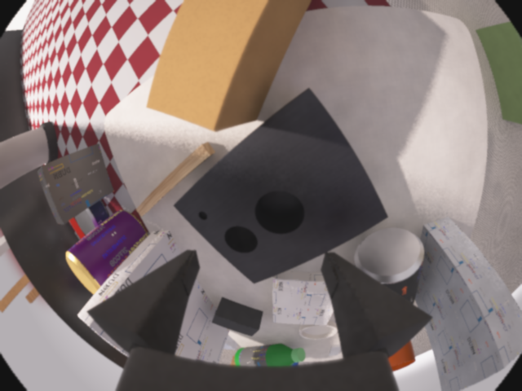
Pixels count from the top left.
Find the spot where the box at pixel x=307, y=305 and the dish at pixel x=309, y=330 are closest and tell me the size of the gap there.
0.6 centimeters
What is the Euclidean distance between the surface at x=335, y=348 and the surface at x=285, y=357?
11.6 centimeters
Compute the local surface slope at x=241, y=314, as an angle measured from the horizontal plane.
90°
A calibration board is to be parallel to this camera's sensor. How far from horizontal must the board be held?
27°
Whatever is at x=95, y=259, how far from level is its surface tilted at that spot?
90°
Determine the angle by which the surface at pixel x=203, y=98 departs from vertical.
90°
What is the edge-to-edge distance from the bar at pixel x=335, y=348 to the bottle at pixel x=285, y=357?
6.3 centimeters
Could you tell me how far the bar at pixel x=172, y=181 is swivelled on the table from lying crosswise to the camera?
35°
